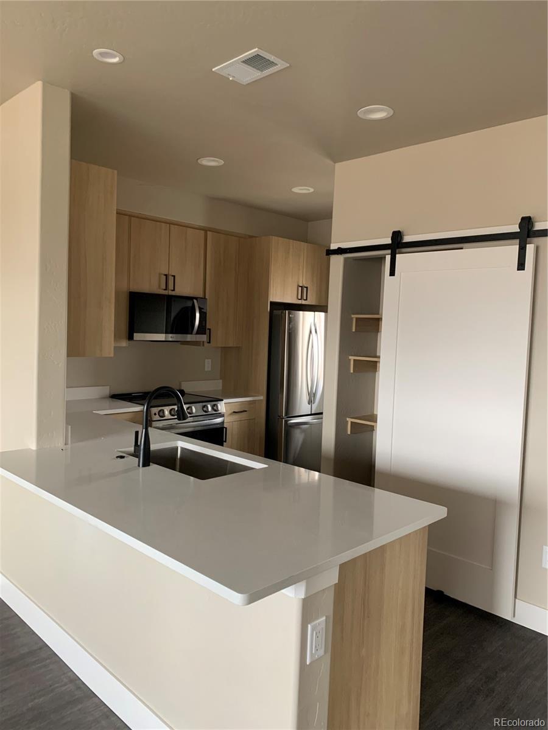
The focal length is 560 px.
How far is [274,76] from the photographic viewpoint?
2.44m

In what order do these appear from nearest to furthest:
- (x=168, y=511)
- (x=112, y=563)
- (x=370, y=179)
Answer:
(x=168, y=511) < (x=112, y=563) < (x=370, y=179)

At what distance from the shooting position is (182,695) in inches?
75.9

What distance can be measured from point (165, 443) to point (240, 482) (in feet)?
2.38

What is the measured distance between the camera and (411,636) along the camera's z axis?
198cm

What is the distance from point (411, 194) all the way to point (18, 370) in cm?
242

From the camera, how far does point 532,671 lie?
8.14ft

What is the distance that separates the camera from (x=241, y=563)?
58.9 inches

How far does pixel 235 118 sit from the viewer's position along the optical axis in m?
2.97

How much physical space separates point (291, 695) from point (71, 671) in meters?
1.31

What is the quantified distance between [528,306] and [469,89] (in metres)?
1.08

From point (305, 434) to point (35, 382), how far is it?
285 cm

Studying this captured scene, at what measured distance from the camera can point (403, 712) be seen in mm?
1969

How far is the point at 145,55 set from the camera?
2287 millimetres

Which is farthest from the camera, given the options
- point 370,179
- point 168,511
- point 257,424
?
point 257,424

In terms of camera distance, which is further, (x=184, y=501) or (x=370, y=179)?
(x=370, y=179)

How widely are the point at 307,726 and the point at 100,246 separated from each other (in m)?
2.51

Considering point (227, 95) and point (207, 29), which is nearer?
point (207, 29)

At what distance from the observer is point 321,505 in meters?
1.99

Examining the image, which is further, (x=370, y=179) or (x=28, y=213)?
(x=370, y=179)

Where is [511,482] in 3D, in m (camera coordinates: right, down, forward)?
(1.25, 0.62, 2.93)

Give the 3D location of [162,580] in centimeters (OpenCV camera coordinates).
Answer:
(-41, 78, 203)

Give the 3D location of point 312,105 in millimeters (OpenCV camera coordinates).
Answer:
(187, -1278, 2750)
